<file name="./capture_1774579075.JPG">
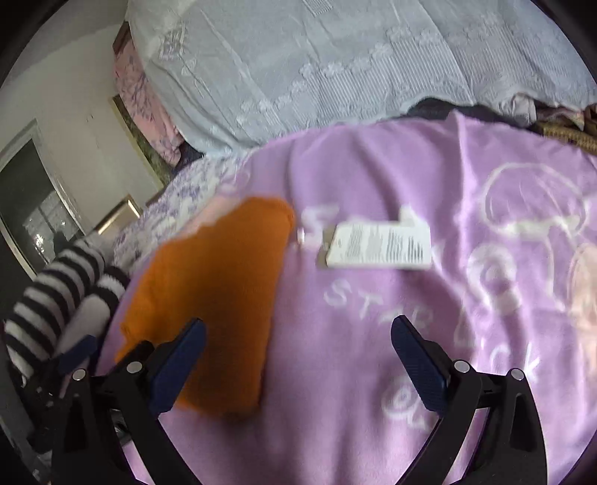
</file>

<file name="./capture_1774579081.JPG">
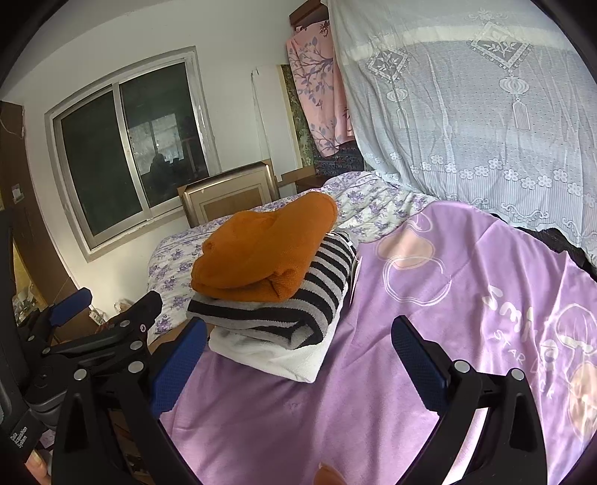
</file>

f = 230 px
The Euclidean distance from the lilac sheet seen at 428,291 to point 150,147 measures 70 inches.
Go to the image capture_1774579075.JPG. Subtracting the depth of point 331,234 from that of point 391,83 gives 6 inches.
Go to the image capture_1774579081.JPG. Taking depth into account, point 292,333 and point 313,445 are 5 inches apart.
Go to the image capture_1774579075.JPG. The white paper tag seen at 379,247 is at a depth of 7 inches.
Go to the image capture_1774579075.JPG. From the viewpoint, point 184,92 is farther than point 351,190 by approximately 13 inches.
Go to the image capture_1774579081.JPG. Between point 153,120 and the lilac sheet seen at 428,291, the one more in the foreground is the lilac sheet seen at 428,291.
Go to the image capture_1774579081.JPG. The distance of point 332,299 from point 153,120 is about 68 inches.
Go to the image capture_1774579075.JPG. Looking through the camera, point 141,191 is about 50 inches away.
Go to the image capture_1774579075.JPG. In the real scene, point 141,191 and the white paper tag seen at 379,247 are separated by 65 inches, point to point.
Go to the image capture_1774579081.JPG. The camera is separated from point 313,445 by 7 inches.
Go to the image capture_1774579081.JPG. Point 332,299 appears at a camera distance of 10 inches.
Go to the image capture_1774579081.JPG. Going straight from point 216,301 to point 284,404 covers 6 inches.
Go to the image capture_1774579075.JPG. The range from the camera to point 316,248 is 8 inches.
